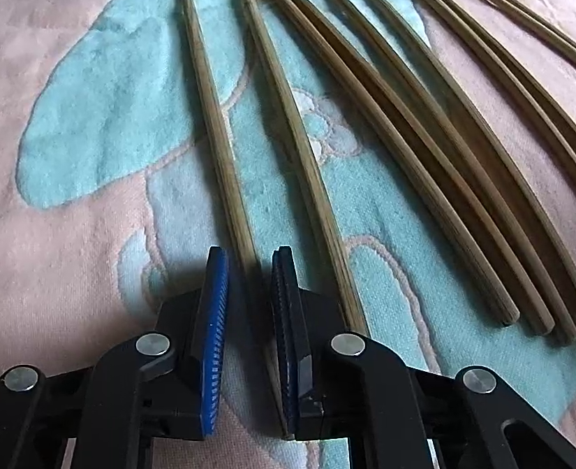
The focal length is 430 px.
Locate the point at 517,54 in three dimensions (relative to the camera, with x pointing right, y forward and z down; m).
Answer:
(0.125, 0.191, -0.088)

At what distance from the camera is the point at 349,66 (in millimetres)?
178

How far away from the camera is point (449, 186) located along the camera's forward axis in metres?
0.15

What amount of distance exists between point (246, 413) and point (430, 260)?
7.4 cm

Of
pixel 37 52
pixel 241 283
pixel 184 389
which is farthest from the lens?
pixel 37 52

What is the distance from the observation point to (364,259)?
0.14 meters

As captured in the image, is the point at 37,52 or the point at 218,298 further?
the point at 37,52

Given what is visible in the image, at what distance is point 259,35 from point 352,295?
0.12 meters

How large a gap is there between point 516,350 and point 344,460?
6.3 cm

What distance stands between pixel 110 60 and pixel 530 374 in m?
0.21

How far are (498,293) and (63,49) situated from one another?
21.3 cm

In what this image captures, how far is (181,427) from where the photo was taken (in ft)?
0.23

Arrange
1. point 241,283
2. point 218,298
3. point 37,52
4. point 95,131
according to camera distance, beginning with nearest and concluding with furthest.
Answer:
point 218,298 < point 241,283 < point 95,131 < point 37,52

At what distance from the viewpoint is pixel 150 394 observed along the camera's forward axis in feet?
0.24

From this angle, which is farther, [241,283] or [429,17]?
[429,17]

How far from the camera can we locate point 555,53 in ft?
0.64

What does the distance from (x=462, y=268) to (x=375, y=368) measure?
0.07 metres

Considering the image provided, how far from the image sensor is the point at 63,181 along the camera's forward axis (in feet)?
0.46

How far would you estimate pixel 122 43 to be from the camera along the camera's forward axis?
7.01 inches

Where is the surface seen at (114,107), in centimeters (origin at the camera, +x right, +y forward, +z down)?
(-7.1, 15.9, -5.0)

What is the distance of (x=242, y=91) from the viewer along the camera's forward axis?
0.17 m

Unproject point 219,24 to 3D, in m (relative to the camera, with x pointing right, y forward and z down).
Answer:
(-0.032, 0.188, -0.101)
